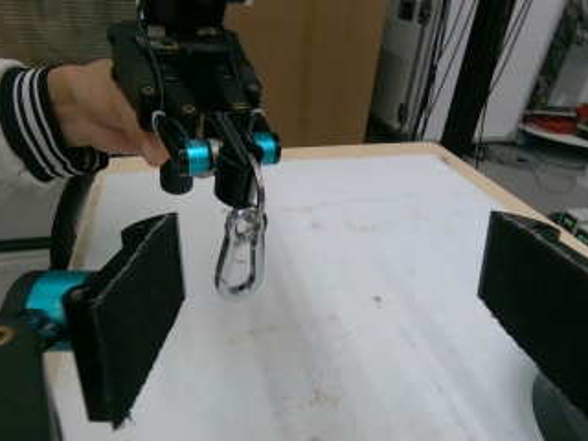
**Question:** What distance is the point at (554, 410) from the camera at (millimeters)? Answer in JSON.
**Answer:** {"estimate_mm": 255}

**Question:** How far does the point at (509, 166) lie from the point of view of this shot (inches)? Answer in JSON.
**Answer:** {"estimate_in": 91.1}

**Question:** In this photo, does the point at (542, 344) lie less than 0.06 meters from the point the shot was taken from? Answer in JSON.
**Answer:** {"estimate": false}

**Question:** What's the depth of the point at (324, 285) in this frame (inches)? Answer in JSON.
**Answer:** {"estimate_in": 14.7}

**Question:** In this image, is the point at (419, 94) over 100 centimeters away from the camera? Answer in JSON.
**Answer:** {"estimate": true}

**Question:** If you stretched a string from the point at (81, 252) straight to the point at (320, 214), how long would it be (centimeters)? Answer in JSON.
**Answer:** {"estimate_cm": 26.2}

